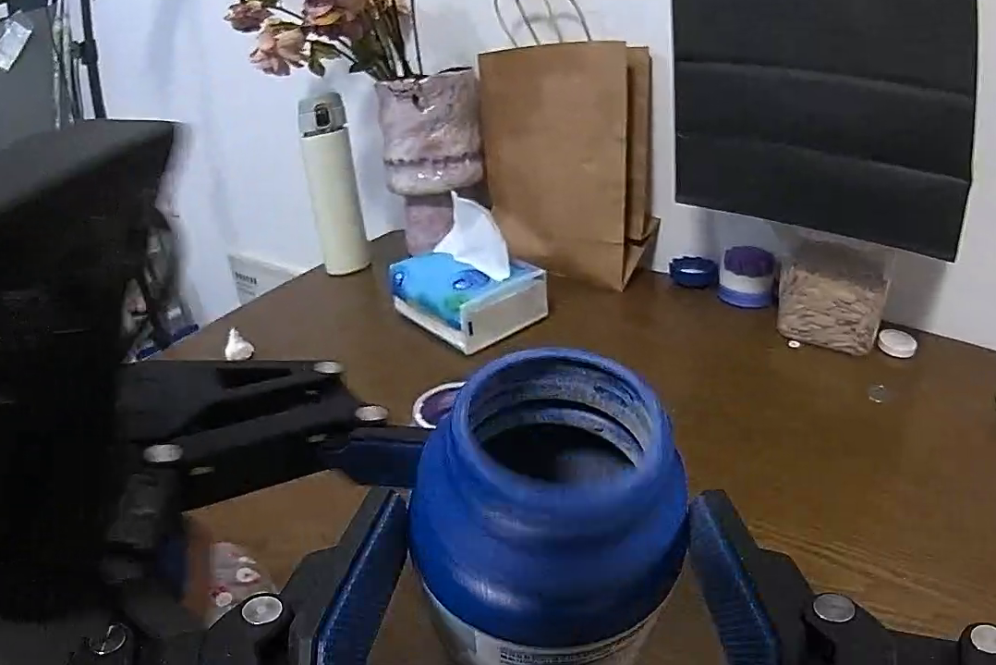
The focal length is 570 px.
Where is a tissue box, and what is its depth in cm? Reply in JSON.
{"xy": [461, 306], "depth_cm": 48.4}
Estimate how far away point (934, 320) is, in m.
0.49
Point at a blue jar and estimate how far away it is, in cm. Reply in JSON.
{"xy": [548, 539], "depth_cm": 9.4}
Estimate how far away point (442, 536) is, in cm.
10.2
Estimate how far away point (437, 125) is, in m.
0.62
